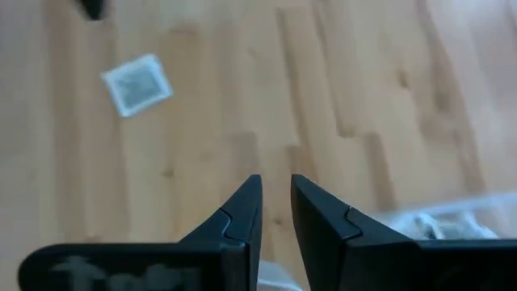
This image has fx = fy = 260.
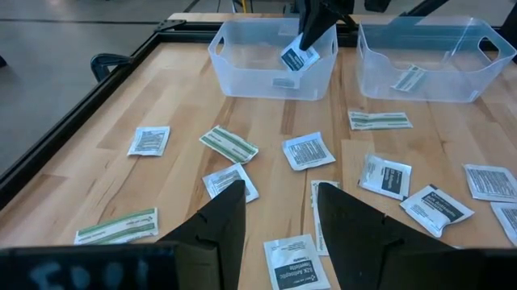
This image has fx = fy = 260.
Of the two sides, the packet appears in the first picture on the left.
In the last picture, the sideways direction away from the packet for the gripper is left.
